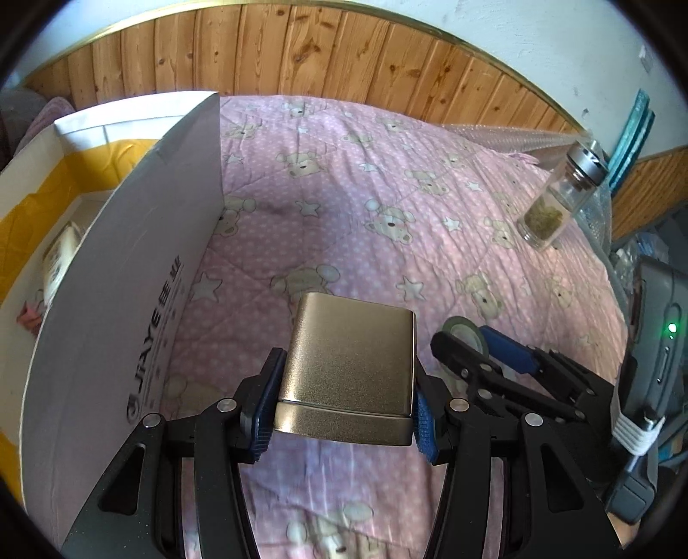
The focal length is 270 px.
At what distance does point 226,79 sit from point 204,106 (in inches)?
15.61

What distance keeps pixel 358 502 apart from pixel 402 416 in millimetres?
107

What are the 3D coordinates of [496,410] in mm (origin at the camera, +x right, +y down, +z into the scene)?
(63, 51, 86)

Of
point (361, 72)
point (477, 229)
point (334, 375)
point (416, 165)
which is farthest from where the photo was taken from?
point (361, 72)

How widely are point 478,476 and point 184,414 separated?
0.550 ft

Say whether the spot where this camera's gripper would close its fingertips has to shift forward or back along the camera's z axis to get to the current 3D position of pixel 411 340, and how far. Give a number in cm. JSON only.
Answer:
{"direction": "back", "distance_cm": 3.4}

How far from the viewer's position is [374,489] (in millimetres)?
136

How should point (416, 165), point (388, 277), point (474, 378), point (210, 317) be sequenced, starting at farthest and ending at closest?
point (416, 165) → point (388, 277) → point (210, 317) → point (474, 378)

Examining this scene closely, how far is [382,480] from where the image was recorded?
14.1 cm

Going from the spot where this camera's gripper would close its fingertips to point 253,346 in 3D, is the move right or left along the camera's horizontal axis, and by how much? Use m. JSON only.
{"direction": "left", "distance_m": 0.060}

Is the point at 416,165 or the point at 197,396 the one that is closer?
the point at 197,396

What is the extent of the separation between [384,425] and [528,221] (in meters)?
0.402

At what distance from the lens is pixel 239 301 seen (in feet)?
0.624

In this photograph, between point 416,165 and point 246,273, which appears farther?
point 416,165

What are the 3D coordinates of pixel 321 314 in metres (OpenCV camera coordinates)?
(-0.007, 0.011, 0.099)

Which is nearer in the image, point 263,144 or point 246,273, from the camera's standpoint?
point 246,273

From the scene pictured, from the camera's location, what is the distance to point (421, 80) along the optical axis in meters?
0.409

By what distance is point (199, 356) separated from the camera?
0.161 metres

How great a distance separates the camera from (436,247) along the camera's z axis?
268 mm

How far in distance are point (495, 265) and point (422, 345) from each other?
0.159 meters

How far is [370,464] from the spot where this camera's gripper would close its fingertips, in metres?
0.088

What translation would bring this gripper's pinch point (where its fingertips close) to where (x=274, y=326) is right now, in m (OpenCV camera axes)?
(-0.047, -0.005, 0.056)

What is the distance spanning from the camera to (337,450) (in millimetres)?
148

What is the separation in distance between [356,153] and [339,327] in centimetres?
31.3

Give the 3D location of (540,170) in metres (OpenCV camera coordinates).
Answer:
(0.568, -0.327, 0.541)

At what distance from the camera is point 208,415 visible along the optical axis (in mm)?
69

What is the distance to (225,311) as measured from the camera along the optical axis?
0.183 m
